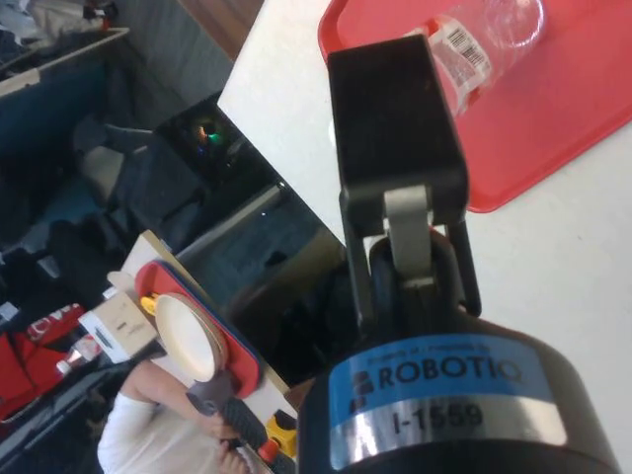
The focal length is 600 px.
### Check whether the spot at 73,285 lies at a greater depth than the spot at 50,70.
Yes.

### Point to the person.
148,439

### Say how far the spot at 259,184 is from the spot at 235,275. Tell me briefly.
103 centimetres or so.

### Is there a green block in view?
No.

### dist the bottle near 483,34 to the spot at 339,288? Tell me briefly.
Around 178 centimetres.

